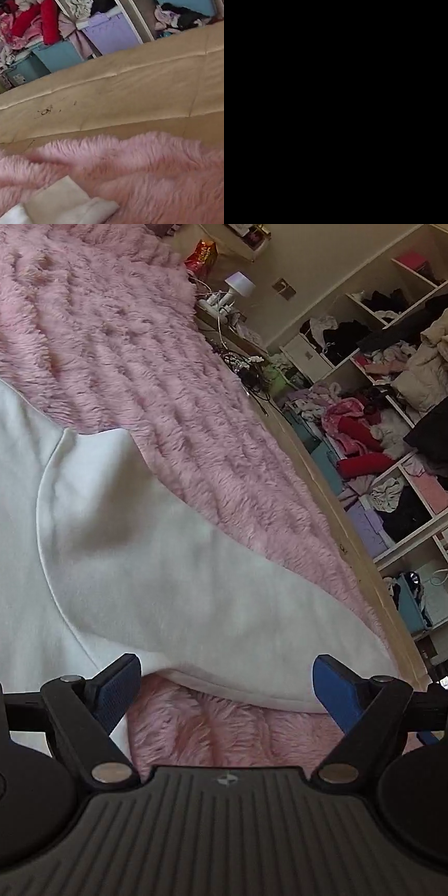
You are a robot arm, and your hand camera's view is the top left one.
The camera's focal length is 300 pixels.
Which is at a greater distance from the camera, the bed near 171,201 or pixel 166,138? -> pixel 166,138
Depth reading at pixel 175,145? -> approximately 28.6 centimetres
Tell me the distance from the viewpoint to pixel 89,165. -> approximately 32.4 centimetres
